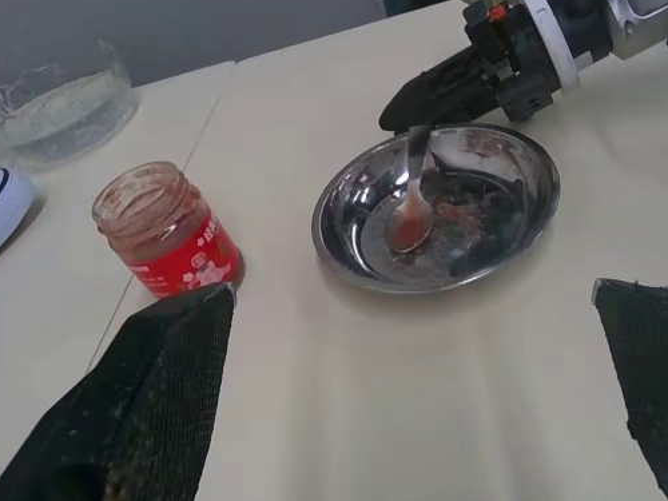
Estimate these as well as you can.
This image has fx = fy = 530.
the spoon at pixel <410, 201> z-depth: 32.7 cm.
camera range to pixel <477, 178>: 32.5 cm.
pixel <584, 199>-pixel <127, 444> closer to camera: Pixel <127, 444>.
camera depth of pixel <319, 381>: 26.5 cm.
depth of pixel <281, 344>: 29.2 cm.
